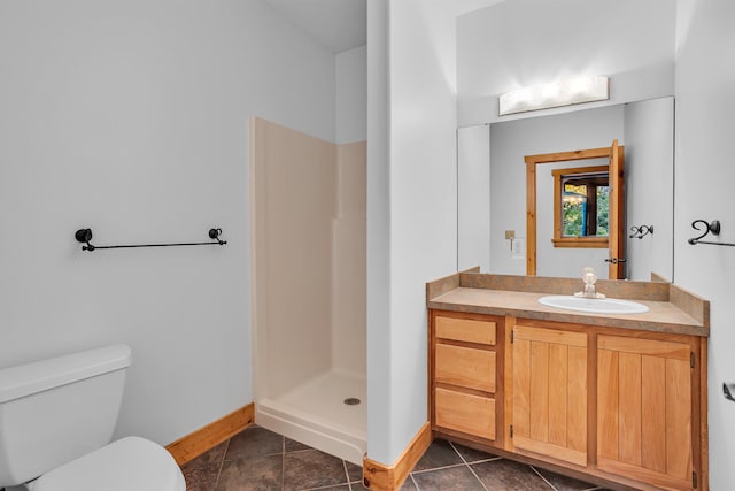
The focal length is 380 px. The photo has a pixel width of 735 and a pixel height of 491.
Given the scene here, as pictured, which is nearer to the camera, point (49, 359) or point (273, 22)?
point (49, 359)

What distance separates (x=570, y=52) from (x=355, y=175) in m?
1.61

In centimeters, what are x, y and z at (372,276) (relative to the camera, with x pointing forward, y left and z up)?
(178, -2, -14)

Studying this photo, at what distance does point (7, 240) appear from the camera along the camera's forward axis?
137 centimetres

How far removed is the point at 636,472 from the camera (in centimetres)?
166

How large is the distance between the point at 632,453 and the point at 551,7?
2.39 m

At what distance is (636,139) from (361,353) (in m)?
2.28

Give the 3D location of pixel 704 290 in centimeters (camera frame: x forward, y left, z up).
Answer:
(153, -134, -18)

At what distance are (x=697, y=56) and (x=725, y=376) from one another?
128 cm

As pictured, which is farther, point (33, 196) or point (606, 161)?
point (606, 161)

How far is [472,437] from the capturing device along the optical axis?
2.02m

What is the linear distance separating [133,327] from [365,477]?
1.28 m

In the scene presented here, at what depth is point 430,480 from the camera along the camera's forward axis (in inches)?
72.7

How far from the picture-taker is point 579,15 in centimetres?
221

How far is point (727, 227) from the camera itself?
129cm

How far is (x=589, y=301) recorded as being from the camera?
2051 mm

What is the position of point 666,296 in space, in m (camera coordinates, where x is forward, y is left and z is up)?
(2.00, -1.56, -0.26)

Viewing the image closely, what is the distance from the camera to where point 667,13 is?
2010mm

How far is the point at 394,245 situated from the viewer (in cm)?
176

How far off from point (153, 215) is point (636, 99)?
2574mm

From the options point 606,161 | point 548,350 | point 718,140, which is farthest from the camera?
point 606,161

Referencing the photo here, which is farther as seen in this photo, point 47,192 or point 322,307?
point 322,307

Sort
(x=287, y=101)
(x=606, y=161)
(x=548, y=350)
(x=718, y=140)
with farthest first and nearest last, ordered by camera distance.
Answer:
1. (x=287, y=101)
2. (x=606, y=161)
3. (x=548, y=350)
4. (x=718, y=140)
